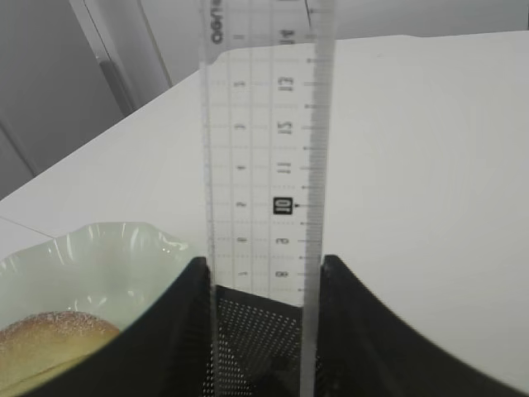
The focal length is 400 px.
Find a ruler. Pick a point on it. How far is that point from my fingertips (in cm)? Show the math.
Where the fingertips would meet: pixel (261, 267), depth ≈ 12.1 cm
Ruler: pixel (267, 51), depth ≈ 9.3 cm
Ahead = object depth - fingertip depth = 9.3 - 12.1 = -2.8 cm
Right of the fingertips ≈ 0.2 cm
Down from the fingertips ≈ -5.5 cm
Straight-line distance = √(ahead² + right² + down²) = √((-2.8)² + 0.2² + (-5.5)²) = 6.2 cm
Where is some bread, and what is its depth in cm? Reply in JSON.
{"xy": [43, 345], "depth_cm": 24.4}
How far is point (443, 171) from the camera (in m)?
0.38
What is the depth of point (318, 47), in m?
0.09
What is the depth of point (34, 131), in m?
1.05
